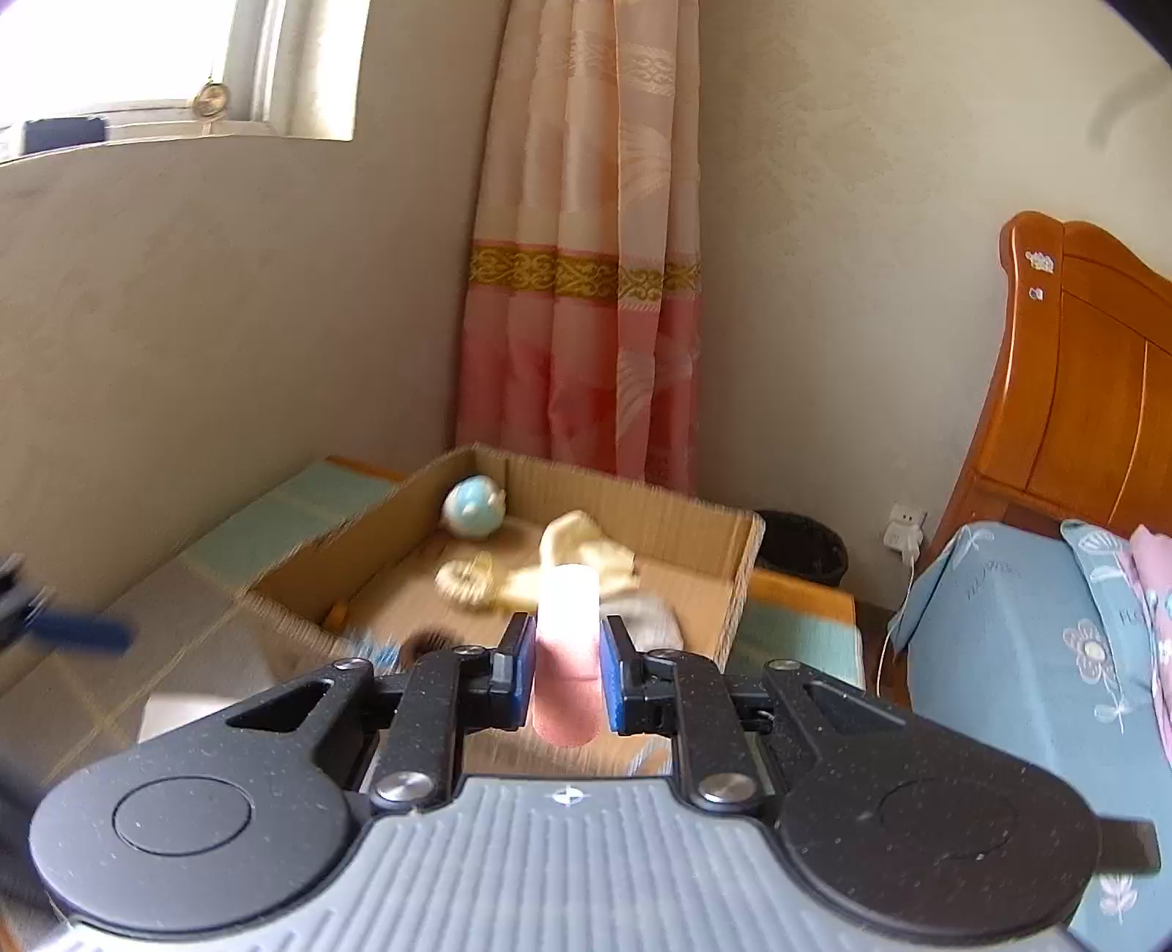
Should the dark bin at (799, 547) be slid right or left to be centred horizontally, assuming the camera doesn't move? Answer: Left
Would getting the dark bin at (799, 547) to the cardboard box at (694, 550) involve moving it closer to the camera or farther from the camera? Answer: Closer
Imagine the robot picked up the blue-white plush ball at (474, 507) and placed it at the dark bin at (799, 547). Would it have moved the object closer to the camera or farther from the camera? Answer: Farther
